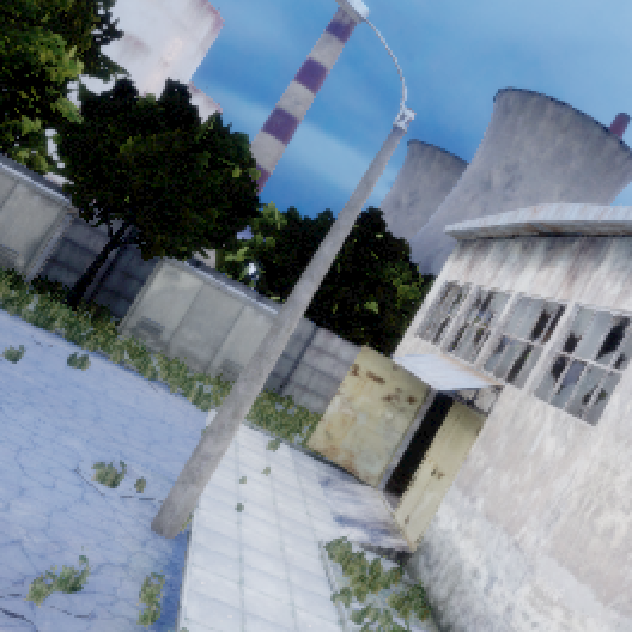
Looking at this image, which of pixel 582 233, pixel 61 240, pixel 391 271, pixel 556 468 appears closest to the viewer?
pixel 556 468

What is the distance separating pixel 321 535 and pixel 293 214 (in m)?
26.0

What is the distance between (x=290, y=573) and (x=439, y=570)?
4091 millimetres

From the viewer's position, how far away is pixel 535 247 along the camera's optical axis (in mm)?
22840

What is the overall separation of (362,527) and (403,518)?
4.54 ft

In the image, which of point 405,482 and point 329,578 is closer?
point 329,578

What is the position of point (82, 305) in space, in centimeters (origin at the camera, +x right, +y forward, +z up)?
(-832, 3167, 46)

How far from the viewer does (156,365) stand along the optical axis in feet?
96.8

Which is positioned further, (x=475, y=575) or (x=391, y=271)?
(x=391, y=271)

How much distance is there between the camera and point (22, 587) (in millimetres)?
10933

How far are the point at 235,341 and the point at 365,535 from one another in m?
13.0

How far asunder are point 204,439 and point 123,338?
17320 millimetres

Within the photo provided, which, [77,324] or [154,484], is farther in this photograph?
[77,324]

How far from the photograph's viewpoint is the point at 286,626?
1342 cm

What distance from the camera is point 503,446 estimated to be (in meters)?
18.1

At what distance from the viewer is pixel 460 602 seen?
53.6ft

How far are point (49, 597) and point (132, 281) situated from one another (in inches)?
978

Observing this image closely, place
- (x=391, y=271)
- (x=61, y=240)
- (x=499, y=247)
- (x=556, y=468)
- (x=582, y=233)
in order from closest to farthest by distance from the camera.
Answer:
1. (x=556, y=468)
2. (x=582, y=233)
3. (x=499, y=247)
4. (x=61, y=240)
5. (x=391, y=271)

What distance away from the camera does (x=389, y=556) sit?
65.4 ft

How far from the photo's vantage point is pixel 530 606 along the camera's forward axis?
1378 centimetres

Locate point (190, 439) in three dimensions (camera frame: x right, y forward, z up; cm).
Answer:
(-308, 2197, -328)

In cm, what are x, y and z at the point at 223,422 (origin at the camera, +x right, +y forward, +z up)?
(-149, 1464, -191)

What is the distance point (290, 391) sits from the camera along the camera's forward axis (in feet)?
118
